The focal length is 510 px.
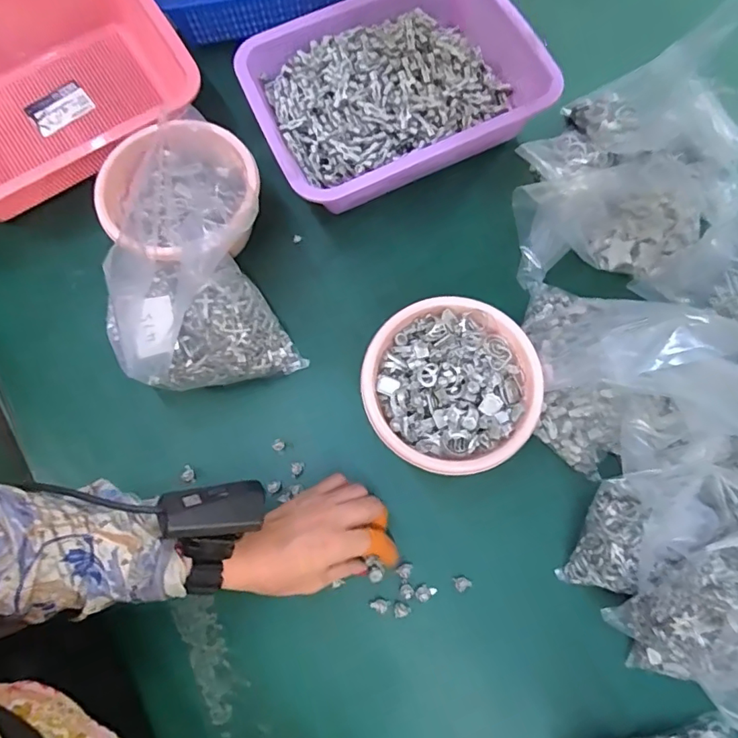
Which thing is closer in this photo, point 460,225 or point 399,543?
point 399,543

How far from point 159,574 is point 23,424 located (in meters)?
0.30

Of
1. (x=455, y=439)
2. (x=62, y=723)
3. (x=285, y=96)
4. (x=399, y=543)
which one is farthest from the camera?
(x=285, y=96)

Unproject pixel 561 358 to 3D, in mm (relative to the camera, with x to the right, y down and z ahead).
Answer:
(182, -10, 476)

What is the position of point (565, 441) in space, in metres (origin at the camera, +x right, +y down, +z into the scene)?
(0.181, 0.066, 0.463)

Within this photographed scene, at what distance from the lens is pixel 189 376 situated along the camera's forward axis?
1.574 feet

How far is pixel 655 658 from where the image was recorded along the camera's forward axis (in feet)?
1.41

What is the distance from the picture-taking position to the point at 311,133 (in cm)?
52.8

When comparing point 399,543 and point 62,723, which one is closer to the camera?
point 62,723

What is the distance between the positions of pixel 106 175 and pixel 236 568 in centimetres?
38.2

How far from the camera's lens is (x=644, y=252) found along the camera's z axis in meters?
0.50

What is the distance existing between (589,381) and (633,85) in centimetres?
31.4

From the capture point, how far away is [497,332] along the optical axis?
17.68 inches

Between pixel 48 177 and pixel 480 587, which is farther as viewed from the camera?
pixel 48 177

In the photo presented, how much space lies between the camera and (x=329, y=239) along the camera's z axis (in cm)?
56.6

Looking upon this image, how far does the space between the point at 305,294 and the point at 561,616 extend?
1.312 feet

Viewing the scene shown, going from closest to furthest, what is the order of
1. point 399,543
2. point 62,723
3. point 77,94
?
point 62,723, point 399,543, point 77,94

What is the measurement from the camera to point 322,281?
1.826 ft

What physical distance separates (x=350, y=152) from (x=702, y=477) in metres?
0.45

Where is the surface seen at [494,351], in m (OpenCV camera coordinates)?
(0.112, -0.016, 0.448)

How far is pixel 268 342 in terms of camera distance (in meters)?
0.50

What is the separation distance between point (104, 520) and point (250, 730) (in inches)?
9.16

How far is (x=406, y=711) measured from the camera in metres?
0.44
